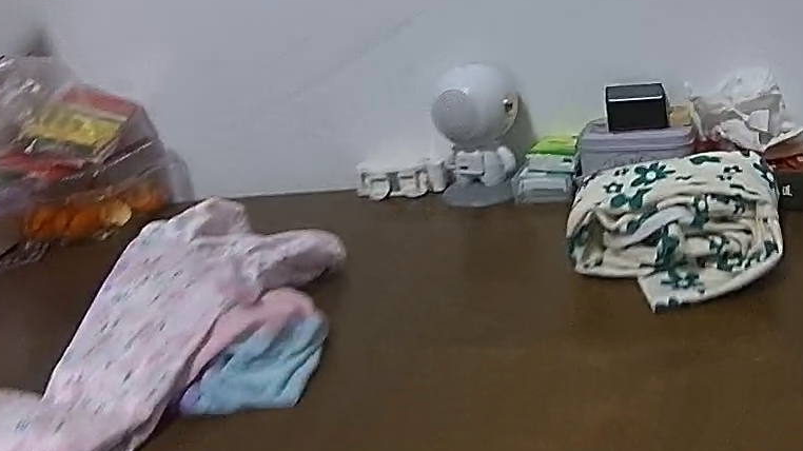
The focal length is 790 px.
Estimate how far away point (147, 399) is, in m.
0.463
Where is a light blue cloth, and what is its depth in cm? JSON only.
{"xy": [267, 370], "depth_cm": 48.8}
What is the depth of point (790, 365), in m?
0.434
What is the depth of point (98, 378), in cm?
49.2
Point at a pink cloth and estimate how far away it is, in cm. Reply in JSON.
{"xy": [196, 279], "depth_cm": 53.2}
